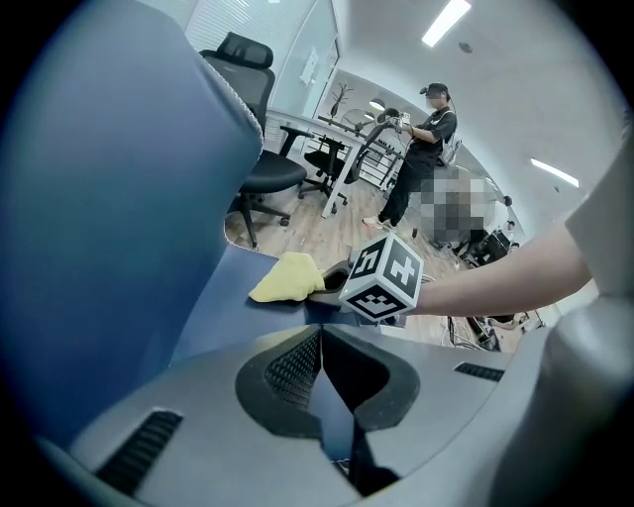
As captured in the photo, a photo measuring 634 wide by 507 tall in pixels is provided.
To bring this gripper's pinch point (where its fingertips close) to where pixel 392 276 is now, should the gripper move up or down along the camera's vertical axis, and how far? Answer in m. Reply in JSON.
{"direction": "up", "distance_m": 0.030}

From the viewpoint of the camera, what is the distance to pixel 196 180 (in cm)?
14.3

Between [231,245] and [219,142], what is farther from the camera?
[231,245]

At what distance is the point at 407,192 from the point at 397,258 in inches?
63.38

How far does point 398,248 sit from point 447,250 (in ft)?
11.360

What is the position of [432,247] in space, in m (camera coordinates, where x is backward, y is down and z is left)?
(-2.148, -0.109, -1.926)

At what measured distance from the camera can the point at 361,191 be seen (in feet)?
8.487

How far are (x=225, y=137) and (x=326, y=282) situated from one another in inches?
11.57

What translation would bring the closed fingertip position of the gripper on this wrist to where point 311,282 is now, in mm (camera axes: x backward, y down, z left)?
(-171, 2, 19)

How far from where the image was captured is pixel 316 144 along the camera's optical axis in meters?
2.915

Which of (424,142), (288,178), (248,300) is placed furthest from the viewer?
(424,142)

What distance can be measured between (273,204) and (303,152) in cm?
264.2

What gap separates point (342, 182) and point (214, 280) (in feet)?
3.903

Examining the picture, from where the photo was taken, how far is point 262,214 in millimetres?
1117

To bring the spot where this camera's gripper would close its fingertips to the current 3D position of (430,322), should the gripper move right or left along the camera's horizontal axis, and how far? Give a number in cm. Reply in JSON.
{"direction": "right", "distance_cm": 91.4}

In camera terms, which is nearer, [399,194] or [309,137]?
[309,137]

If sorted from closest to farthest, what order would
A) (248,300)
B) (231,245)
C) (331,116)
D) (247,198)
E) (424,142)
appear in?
(248,300), (231,245), (247,198), (424,142), (331,116)

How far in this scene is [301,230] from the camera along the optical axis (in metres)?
1.157

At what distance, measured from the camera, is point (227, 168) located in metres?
0.186

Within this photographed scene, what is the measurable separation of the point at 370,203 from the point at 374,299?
2.455 m

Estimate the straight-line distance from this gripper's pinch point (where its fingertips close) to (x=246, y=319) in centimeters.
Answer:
18.6

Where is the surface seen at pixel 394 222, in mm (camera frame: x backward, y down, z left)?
(-1665, -378, -931)

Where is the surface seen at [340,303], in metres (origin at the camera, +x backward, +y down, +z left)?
(-0.224, 0.078, -0.035)

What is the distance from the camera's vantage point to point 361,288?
0.146 metres

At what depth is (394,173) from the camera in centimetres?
307.8

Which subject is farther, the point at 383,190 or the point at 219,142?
the point at 383,190

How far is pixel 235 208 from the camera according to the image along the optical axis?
0.873 m
